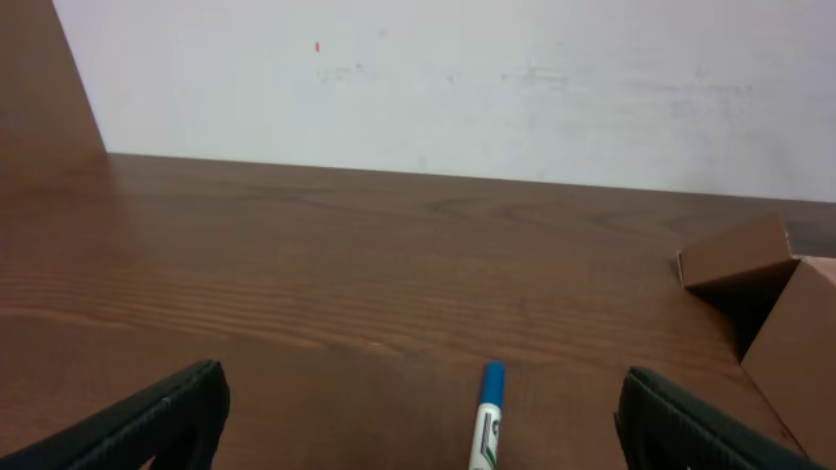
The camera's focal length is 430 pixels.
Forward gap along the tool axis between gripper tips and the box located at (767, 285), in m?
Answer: 0.207 metres.
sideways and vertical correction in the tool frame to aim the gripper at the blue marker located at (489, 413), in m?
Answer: Right 0.043 metres, down 0.146 metres.
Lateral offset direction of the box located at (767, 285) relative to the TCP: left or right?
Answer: Right.
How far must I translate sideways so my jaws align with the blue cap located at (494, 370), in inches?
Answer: Right 2.1 inches.
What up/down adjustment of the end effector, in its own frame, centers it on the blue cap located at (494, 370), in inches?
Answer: Down 5.9 inches.
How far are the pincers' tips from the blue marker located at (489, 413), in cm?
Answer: 19.4 centimetres.
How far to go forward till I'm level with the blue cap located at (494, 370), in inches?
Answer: 6.4 inches.
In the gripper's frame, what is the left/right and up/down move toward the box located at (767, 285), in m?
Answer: Right 0.270 metres, down 0.106 metres.
